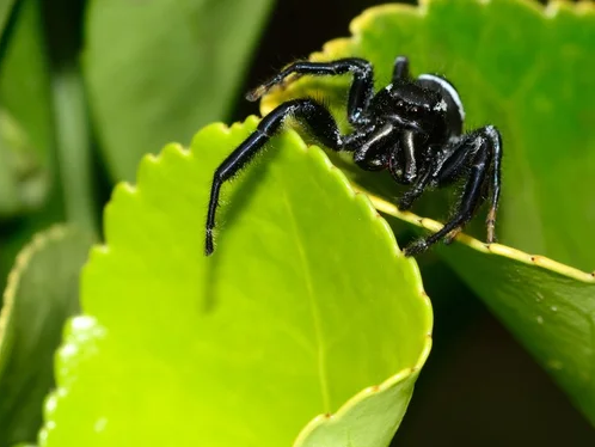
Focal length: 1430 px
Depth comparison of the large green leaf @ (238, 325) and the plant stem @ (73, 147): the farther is the plant stem.
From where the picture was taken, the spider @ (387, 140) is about 4.0 inches away.
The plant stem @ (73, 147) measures 0.1 inches across.
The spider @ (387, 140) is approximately 0.7 inches in width.
